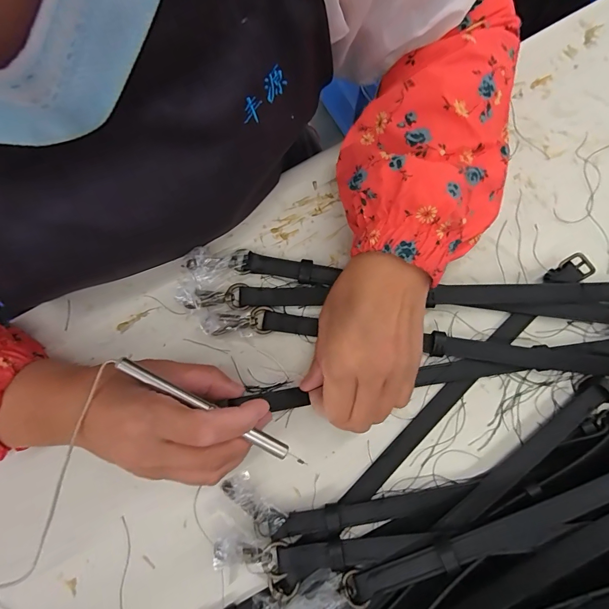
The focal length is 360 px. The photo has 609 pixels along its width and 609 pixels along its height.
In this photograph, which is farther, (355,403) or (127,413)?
(355,403)

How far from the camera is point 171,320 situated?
30.9cm

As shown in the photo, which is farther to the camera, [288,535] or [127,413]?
[288,535]

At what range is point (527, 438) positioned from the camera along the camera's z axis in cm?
29.0

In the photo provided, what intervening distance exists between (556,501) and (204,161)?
32.6cm

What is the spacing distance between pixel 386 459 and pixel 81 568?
24.2 centimetres

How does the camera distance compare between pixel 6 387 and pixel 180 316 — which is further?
pixel 180 316

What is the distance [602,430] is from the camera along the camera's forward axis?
10.78 inches

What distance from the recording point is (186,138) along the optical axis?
209 millimetres

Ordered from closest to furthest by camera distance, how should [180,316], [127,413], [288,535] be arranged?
1. [127,413]
2. [288,535]
3. [180,316]

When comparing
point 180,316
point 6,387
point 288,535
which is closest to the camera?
point 6,387

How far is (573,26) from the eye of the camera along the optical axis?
347mm

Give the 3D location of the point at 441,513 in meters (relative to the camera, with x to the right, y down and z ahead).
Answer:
(0.102, 0.157, 0.272)

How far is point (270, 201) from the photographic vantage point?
321 mm

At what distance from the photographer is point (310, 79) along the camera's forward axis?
237mm

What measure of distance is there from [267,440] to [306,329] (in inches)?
3.85

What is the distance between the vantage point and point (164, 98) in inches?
7.48

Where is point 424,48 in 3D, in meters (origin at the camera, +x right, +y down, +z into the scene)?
(0.086, -0.184, 0.261)

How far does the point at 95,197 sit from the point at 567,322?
0.363m

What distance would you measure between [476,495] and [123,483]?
0.269 meters

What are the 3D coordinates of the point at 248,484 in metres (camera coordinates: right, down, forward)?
(-0.042, 0.136, 0.275)

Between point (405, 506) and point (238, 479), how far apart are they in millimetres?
127

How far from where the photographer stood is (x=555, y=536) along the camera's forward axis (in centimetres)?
24.4
